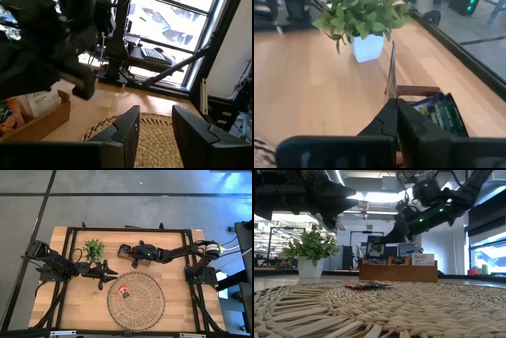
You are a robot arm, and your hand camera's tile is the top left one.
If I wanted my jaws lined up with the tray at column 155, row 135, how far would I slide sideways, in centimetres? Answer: Right 2.7 centimetres.
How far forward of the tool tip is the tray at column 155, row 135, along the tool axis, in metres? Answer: 0.206 metres.
